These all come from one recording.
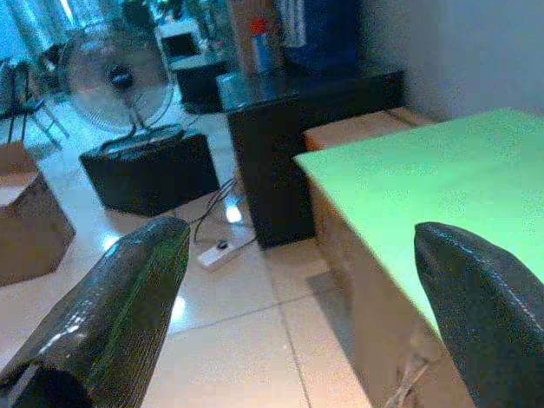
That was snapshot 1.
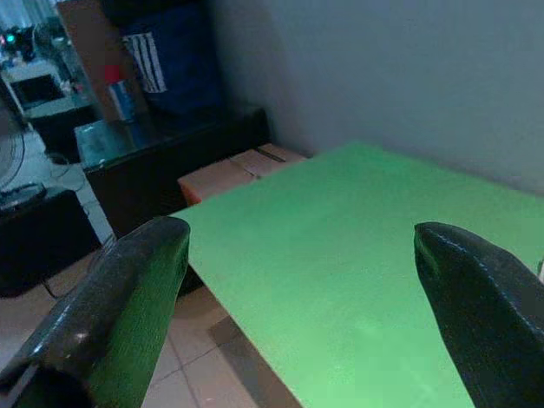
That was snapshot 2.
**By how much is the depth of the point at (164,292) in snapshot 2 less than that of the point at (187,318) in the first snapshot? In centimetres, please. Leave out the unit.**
88.0

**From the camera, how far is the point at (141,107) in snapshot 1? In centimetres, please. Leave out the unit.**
132.9

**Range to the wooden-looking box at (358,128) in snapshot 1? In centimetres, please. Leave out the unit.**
88.8

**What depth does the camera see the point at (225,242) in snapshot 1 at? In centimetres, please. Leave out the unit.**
113.8

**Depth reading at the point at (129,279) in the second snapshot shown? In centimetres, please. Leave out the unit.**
6.6

